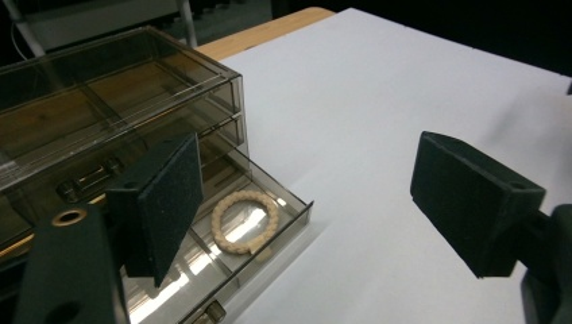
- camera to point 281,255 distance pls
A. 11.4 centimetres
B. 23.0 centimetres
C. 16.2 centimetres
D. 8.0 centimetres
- B
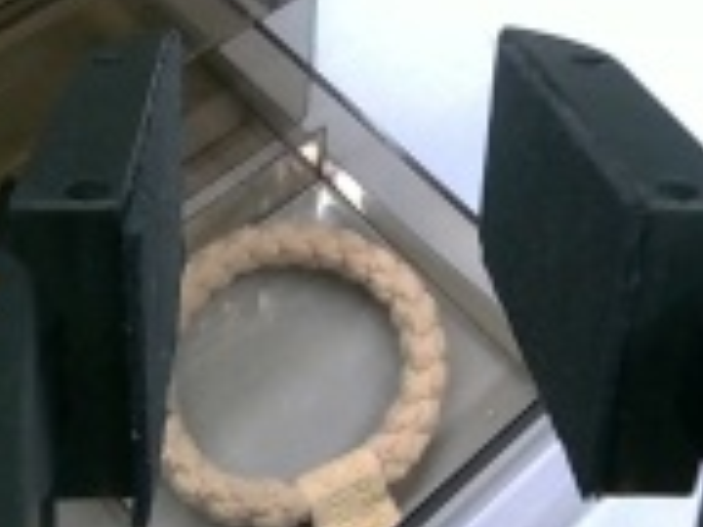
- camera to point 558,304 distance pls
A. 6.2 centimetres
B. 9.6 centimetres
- B
